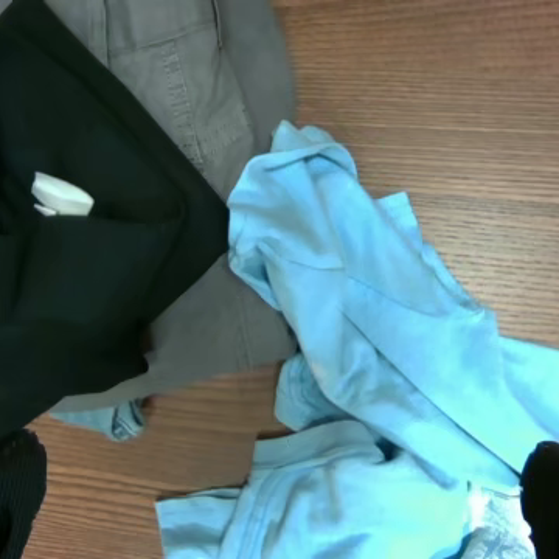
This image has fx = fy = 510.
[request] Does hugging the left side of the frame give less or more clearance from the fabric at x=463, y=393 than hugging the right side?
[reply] more
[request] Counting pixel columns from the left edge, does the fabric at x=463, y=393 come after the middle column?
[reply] yes
